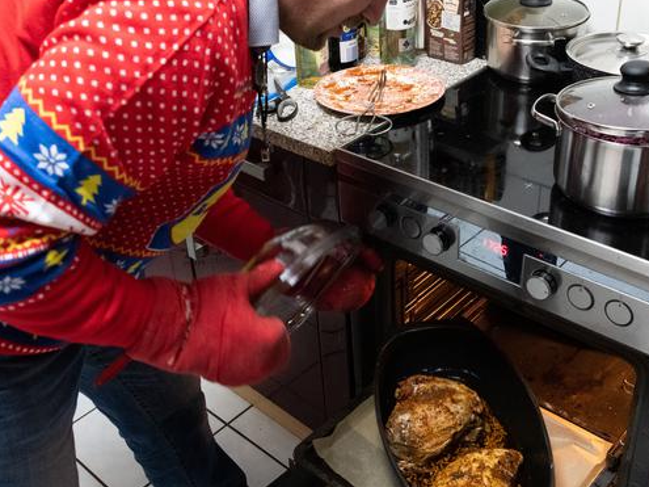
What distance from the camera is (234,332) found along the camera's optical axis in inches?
34.9

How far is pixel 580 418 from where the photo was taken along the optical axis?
1.45 m

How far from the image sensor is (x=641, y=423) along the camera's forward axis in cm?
108

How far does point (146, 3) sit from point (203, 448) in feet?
3.38

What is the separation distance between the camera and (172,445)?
1.45 metres

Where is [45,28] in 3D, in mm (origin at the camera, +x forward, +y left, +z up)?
(742, 270, 208)

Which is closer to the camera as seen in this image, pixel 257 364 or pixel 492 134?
pixel 257 364

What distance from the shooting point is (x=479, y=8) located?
4.94 feet

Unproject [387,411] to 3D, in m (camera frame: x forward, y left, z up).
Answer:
(1.30, -0.11, -0.28)

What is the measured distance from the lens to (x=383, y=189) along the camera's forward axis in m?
1.23

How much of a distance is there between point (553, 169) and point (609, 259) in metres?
0.21

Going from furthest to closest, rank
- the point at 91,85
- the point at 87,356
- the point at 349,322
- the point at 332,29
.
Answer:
the point at 349,322 → the point at 87,356 → the point at 332,29 → the point at 91,85

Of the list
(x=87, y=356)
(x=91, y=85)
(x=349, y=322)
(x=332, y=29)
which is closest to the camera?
(x=91, y=85)

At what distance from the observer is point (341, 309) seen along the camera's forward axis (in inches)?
47.2

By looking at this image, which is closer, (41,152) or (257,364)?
(41,152)

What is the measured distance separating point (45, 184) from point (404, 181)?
63 centimetres

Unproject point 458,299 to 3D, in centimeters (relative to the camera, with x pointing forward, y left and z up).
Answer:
(167, -29, -12)

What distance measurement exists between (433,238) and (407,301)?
0.36m

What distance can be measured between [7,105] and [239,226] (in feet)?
1.89

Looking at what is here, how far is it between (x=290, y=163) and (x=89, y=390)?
527 mm

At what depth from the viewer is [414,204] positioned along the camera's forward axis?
3.91 feet

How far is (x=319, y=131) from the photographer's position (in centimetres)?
133
